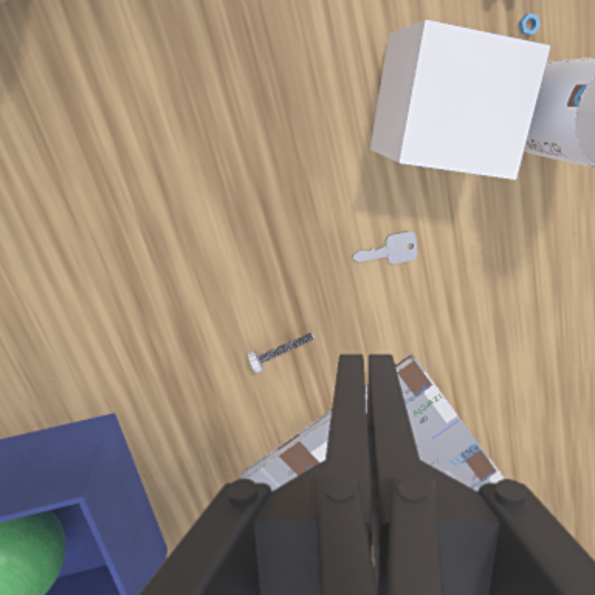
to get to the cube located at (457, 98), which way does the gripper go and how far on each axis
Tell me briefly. The move is 0.047m to the right, 0.059m up and 0.154m forward.
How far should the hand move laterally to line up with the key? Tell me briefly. Should be 0.024m to the right.
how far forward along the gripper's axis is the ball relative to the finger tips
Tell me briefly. 0.103m from the fingertips.
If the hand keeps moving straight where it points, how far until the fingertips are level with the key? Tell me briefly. Estimated 0.206m.
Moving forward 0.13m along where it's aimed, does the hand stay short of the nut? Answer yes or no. yes
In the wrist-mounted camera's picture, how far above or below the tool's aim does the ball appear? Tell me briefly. Nudge it 0.177m down.
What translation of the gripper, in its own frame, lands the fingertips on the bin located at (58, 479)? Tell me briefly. 0.159m to the left, 0.130m down and 0.112m forward to get there.
